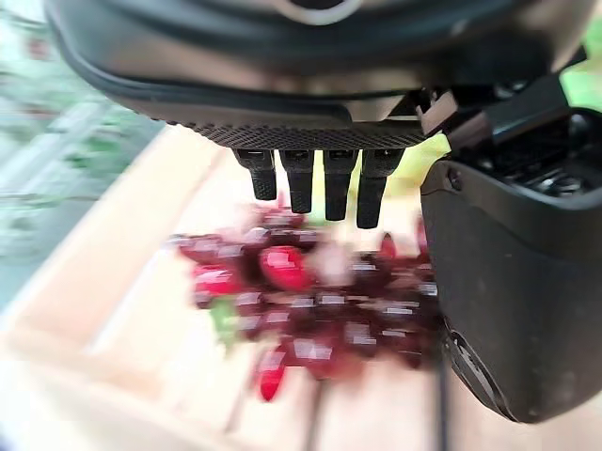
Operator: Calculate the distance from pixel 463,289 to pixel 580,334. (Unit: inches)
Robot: 1.0
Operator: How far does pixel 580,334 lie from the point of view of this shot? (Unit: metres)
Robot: 0.063
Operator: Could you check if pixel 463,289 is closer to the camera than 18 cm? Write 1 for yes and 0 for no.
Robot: 1
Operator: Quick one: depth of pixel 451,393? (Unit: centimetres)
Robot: 16.1
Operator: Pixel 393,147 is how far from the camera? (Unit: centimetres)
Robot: 7.9
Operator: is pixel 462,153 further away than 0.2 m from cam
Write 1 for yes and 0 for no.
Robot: 0
